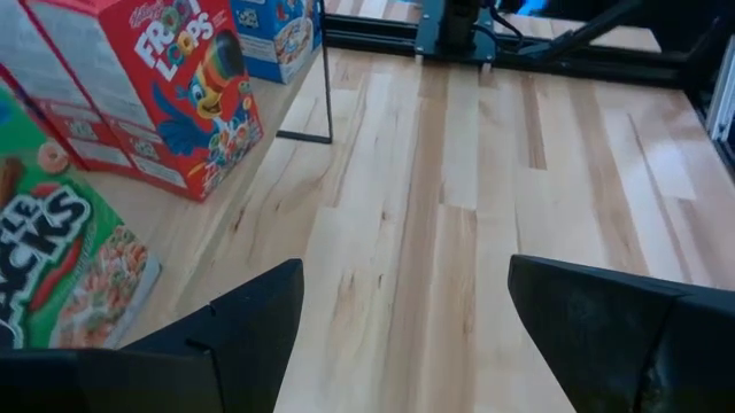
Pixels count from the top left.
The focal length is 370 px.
To grab the red box near (x=35, y=67), do I steer left or right?
Answer: left
what's the forward distance to the red box near (x=35, y=67) from the fingertips along the tool axis
Answer: 91 mm
To point directly at the red box near (x=35, y=67), which way does the arm need to shift in the wrist camera view, upward or downward?
Answer: up
